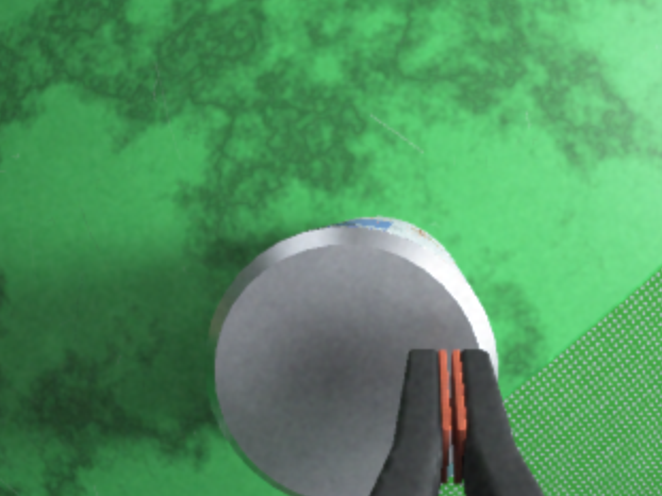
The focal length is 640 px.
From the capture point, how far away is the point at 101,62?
0.27 m

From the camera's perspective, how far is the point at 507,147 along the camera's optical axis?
0.25m

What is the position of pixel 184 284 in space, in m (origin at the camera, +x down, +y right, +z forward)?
(0.015, -0.063, 0.269)

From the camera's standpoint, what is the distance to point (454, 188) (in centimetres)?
25.1

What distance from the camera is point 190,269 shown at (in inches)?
10.56

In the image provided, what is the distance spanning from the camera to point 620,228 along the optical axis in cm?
24.3

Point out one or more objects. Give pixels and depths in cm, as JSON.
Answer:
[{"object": "can", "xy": [333, 352], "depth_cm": 15.0}]

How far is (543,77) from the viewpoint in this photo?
0.24 m

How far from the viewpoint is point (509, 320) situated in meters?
0.25

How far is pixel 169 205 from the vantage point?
268mm
